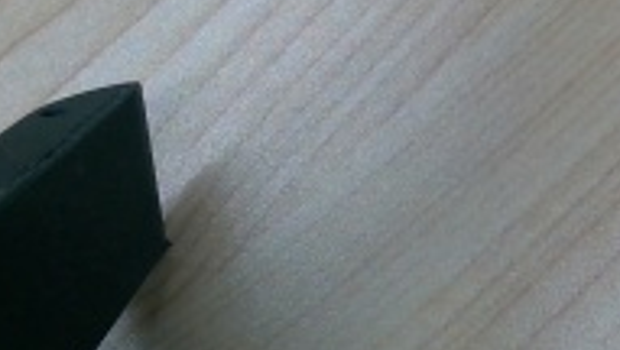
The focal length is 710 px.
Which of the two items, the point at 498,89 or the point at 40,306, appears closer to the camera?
the point at 40,306

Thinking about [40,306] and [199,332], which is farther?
[199,332]

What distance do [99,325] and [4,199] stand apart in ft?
0.065

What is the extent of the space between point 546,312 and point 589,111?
3.0cm

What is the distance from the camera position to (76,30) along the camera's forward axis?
11.7cm

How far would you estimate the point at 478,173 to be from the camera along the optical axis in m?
0.098

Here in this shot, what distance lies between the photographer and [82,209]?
0.256 ft

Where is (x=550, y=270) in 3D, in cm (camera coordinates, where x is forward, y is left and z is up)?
(9.2, -3.2, -1.3)

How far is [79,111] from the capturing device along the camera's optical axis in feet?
0.272

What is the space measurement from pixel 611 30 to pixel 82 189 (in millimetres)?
76

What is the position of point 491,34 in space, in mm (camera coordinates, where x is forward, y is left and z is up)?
(104, -28, 22)

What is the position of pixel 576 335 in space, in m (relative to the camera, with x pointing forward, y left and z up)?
(0.089, -0.034, -0.021)

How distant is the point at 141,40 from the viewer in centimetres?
11.4

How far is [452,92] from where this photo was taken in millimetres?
102

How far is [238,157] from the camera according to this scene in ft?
0.346

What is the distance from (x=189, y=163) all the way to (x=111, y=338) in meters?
0.025

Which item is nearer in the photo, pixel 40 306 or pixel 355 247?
pixel 40 306

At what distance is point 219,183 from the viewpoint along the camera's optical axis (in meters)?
0.105

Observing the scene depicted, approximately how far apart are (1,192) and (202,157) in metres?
0.040

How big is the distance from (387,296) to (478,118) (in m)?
0.029

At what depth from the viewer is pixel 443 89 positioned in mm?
103

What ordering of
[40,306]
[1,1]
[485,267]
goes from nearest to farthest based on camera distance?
[40,306] → [485,267] → [1,1]

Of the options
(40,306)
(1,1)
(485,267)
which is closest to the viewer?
(40,306)
